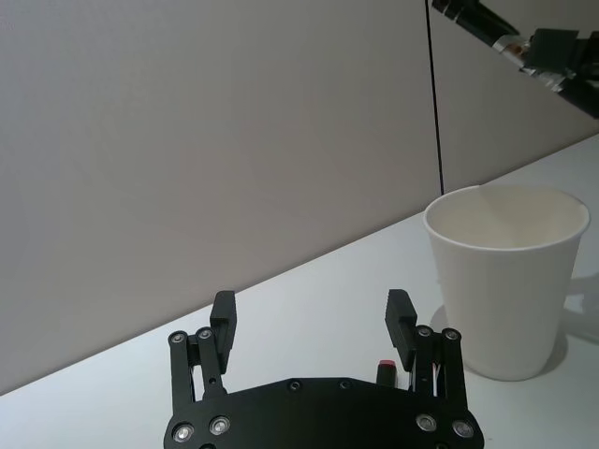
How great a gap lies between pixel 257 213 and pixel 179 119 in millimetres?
128

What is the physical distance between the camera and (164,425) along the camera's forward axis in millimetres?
279

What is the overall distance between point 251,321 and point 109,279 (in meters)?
0.149

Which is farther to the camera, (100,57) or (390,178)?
(390,178)

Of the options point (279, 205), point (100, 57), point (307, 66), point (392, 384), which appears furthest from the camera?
point (279, 205)

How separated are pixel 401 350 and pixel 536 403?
5.47 inches

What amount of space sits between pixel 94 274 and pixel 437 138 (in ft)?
1.420

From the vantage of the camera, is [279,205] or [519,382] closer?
[519,382]

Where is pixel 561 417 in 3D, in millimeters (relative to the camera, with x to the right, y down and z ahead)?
(155, 113, 216)

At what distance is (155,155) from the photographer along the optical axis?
34.8 cm

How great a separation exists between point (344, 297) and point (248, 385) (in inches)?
4.98

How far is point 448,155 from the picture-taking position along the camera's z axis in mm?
493

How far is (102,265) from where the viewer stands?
362 millimetres

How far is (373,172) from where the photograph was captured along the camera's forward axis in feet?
1.492

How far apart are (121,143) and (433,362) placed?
1.029 feet

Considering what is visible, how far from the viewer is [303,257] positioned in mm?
456

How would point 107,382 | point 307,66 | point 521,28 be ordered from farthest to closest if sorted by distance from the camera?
point 521,28, point 307,66, point 107,382

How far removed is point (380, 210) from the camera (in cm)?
48.0

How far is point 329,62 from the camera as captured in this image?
0.386m

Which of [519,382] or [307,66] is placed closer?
[519,382]

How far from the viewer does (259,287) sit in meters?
0.423

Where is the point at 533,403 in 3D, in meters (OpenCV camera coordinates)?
(0.146, 0.110, 0.226)

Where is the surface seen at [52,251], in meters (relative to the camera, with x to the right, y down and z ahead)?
(-0.229, 0.023, 0.340)
